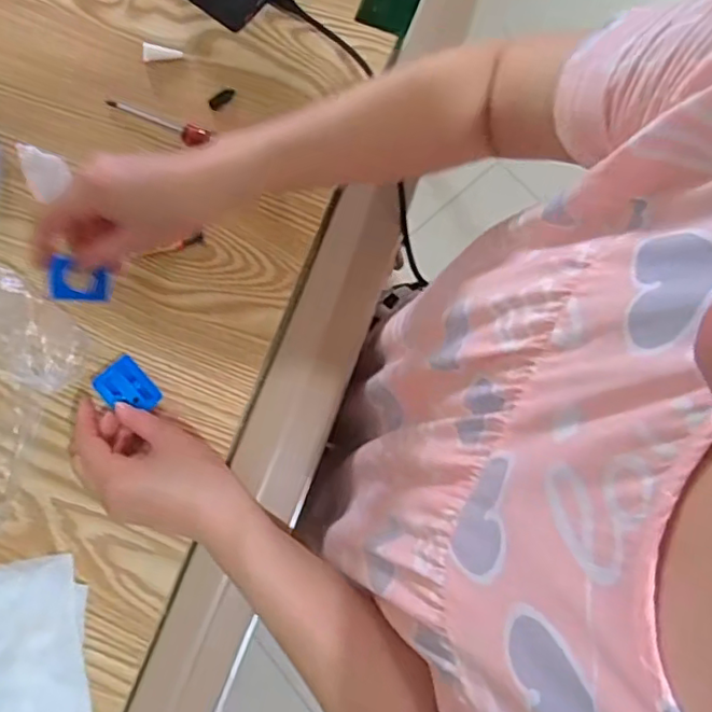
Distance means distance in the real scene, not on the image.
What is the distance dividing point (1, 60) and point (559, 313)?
495 mm

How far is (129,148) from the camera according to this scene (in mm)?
491

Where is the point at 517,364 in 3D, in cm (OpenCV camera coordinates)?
(7.9, 0.2, 33.8)

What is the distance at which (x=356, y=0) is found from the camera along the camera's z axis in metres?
0.535

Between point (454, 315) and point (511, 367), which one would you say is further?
point (454, 315)

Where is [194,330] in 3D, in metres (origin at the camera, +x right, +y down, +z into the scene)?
(-0.128, -0.021, 0.476)

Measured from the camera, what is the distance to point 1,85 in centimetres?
48.0

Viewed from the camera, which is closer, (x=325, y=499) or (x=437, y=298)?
(x=437, y=298)

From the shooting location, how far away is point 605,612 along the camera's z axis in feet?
0.851

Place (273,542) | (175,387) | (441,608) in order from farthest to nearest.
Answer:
(175,387)
(273,542)
(441,608)

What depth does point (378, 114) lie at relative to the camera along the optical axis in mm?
393

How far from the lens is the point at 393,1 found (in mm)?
552

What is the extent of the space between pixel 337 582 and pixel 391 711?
7.3cm

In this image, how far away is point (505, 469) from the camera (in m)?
0.323

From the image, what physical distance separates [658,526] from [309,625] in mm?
227

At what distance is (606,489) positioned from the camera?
0.898 feet

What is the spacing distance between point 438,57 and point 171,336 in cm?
27.5

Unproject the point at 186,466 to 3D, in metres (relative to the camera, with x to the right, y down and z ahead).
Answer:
(-0.110, 0.070, 0.397)

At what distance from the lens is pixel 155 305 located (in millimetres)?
473

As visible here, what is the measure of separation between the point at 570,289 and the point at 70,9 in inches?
18.91

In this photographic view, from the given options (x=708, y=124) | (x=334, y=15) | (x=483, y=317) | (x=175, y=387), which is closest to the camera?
(x=708, y=124)

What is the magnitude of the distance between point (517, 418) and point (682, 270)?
100 mm

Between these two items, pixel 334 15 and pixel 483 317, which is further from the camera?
pixel 334 15
